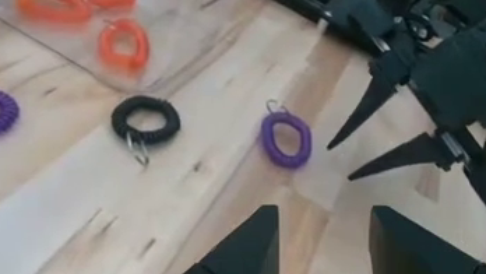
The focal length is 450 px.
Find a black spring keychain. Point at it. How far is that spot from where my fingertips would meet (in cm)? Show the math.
Where the fingertips would meet: at (328, 229), depth: about 11.0 cm
Black spring keychain: at (136, 104), depth: about 34.6 cm
Ahead = object depth - fingertip depth = 34.6 - 11.0 = 23.6 cm
Right of the fingertips: about -12.5 cm
Down from the fingertips: about -5.4 cm
Distance = sqrt(ahead^2 + right^2 + down^2) = sqrt(23.6^2 + (-12.5)^2 + (-5.4)^2) = 27.2 cm
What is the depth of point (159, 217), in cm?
29.0
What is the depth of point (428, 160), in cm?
32.8
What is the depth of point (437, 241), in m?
0.085
